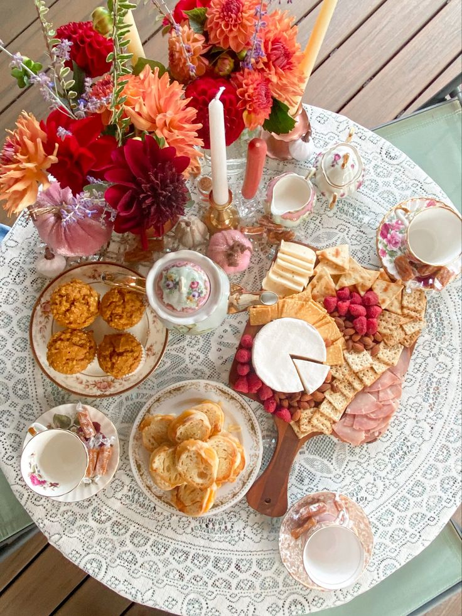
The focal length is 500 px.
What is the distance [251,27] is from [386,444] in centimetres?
85

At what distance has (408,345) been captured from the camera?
110cm

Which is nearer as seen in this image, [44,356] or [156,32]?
[44,356]

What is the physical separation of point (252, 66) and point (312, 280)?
468 millimetres

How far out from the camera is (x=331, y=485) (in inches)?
42.2

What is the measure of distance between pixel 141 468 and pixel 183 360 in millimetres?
244

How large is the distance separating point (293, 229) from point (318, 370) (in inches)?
13.0

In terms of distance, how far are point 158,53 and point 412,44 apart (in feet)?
2.94

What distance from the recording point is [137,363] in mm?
1032

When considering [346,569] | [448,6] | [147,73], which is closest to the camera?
[147,73]

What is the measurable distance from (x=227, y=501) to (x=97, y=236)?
594 millimetres

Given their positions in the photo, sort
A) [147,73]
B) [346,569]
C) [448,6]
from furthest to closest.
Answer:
[448,6] > [346,569] > [147,73]

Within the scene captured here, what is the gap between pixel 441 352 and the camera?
1.13m

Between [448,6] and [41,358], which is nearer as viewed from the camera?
[41,358]

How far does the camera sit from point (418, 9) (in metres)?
1.75

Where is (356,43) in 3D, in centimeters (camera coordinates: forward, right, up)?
(175, 44, 93)

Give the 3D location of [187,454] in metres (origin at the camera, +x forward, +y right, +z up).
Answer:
(0.95, -0.08, -0.28)

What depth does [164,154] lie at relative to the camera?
0.72 meters

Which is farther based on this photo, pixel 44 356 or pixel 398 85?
pixel 398 85

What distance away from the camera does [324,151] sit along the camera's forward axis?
1.15 meters

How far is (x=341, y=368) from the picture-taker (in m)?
1.08

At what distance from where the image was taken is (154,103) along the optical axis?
0.73 meters

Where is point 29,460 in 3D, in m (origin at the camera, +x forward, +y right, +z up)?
(0.99, -0.40, -0.30)
